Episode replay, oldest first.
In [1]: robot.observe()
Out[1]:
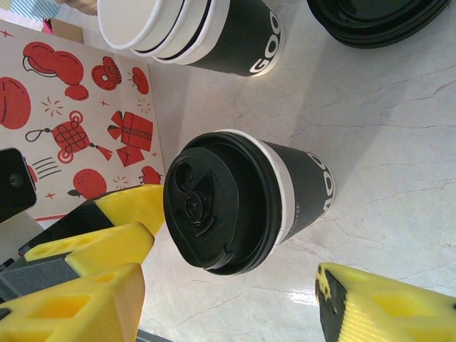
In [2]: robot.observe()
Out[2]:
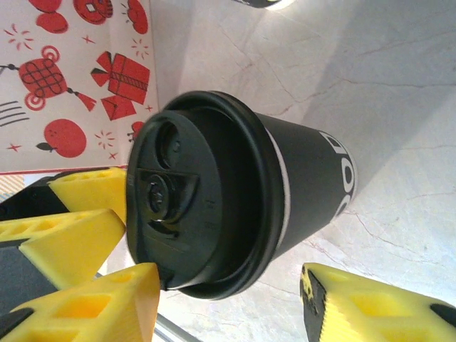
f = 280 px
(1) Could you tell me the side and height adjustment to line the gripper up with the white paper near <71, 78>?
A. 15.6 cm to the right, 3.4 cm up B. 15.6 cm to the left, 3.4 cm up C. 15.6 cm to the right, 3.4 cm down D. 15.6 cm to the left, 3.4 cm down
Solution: B. 15.6 cm to the left, 3.4 cm up
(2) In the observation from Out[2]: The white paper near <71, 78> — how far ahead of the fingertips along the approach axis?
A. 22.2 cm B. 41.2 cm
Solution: A. 22.2 cm
